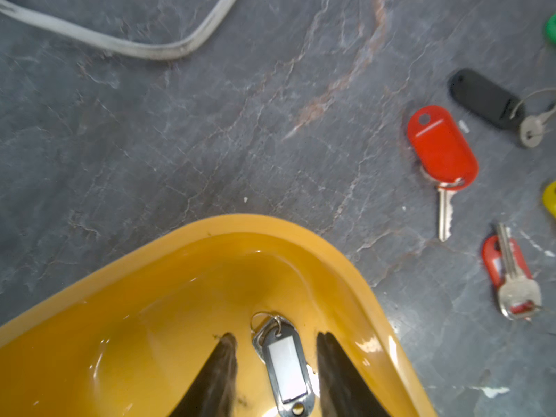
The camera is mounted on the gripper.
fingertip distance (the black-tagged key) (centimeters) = 18.0
